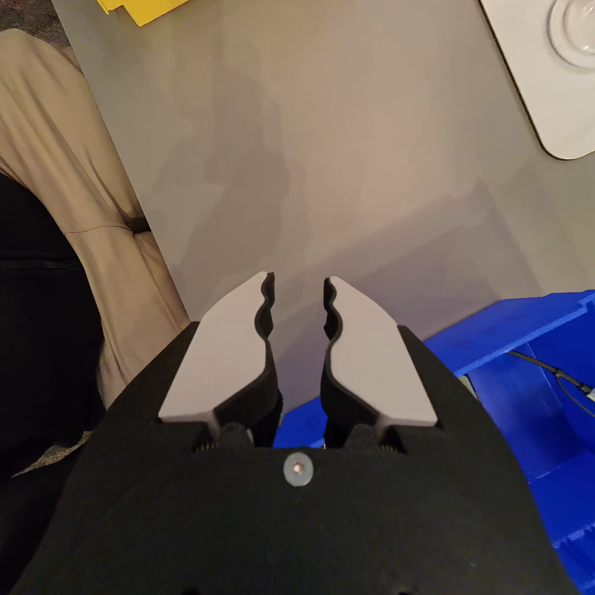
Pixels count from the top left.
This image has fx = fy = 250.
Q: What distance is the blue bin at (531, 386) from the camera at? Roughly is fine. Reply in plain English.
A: The blue bin at (531, 386) appears at a camera distance of 10in.
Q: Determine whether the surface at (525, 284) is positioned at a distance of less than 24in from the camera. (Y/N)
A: Y
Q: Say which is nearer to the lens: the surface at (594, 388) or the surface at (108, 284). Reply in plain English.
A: Depth-wise, of the surface at (594, 388) and the surface at (108, 284), the nearer is the surface at (594, 388).
